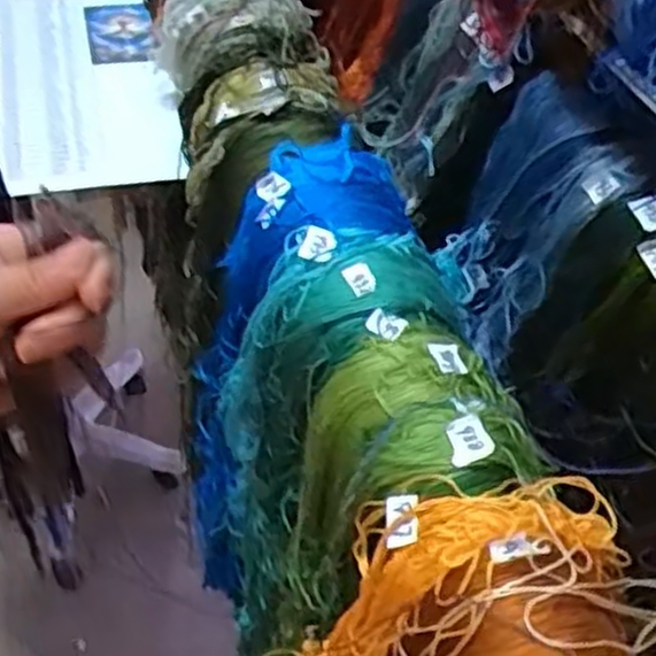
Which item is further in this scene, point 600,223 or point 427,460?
point 600,223

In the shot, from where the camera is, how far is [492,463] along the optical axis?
446 mm

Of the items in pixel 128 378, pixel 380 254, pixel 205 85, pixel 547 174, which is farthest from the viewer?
pixel 128 378

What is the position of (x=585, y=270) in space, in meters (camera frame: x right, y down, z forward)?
(0.158, -0.036, 0.558)

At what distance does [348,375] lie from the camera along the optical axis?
488 mm

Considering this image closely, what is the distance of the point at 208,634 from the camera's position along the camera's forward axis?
4.515 feet

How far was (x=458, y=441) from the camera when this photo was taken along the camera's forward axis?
44.7cm

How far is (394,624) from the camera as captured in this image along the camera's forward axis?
43.7 centimetres

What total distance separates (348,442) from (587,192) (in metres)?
0.219

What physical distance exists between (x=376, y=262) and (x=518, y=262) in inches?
5.96

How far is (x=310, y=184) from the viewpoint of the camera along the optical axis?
1.872ft

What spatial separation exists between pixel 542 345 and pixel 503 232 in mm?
84

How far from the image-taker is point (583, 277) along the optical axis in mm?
560

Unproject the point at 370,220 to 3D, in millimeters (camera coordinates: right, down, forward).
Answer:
(26, -67, 554)

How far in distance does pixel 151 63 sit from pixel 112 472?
2.892ft

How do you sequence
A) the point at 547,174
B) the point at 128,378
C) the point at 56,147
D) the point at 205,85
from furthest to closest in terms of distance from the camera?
the point at 128,378, the point at 56,147, the point at 205,85, the point at 547,174

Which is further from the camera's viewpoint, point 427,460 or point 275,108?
point 275,108

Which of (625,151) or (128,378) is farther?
(128,378)

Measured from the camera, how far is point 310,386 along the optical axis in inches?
20.67

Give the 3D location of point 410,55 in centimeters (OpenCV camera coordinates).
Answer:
(6.6, -21.8, 71.0)

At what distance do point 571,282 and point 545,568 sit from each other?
223 millimetres

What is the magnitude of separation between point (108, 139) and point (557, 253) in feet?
1.246

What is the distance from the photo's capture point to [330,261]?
1.740 feet
